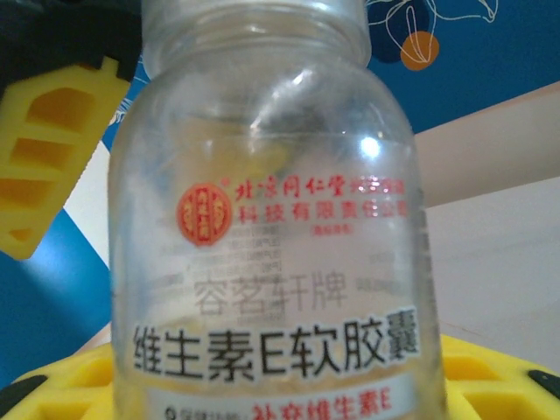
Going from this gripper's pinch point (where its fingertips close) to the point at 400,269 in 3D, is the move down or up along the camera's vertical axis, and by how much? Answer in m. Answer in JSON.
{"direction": "up", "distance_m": 0.026}

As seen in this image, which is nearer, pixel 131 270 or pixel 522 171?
pixel 131 270

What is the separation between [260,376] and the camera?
4.4cm

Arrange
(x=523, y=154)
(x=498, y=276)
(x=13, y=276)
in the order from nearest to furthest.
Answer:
1. (x=498, y=276)
2. (x=13, y=276)
3. (x=523, y=154)

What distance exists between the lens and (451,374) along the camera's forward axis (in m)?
0.064

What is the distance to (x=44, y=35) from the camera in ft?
0.187

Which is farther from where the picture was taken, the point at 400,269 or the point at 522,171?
the point at 522,171

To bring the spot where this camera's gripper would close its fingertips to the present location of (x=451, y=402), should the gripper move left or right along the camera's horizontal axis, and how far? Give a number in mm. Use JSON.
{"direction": "right", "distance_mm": 26}

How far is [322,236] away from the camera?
48mm

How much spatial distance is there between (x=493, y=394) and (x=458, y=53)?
62.9 cm

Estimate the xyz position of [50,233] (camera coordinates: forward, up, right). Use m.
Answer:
(0.525, -0.036, -0.354)

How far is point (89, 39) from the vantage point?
6.2 centimetres

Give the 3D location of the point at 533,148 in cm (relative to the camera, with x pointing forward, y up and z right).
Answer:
(56.4, 10.1, 41.9)

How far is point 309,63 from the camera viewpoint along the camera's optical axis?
0.056 m

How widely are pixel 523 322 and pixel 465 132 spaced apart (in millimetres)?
377

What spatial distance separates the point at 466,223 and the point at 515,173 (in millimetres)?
158

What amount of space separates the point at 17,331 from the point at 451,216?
26.41 inches

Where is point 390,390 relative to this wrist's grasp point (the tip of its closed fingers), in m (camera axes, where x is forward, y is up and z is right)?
(-0.047, 0.010, 0.013)

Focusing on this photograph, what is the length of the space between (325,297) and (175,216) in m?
0.024

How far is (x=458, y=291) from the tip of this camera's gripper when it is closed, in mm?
388

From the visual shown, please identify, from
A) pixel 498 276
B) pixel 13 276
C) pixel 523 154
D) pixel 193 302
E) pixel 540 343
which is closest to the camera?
pixel 193 302

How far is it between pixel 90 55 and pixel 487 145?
0.667 m

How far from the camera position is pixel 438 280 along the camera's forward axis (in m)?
0.447

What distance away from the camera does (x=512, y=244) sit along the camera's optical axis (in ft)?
1.426

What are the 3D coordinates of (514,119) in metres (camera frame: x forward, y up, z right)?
(0.557, 0.147, 0.384)

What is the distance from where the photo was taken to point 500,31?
515 mm

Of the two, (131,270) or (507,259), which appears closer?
(131,270)
